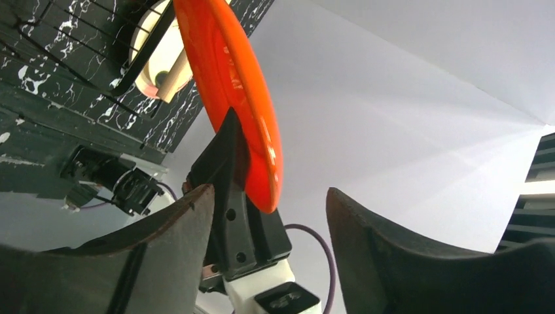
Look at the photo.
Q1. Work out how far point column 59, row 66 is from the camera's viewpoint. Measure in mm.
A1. 411 millimeters.

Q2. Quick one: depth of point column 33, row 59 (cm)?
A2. 37.3 centimeters.

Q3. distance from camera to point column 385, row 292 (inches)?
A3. 2.9 inches.

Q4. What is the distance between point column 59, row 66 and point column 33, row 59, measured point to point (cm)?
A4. 3.9 centimeters.

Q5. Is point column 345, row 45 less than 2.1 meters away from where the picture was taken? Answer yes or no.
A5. Yes.

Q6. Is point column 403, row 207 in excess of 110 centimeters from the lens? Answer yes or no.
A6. No.

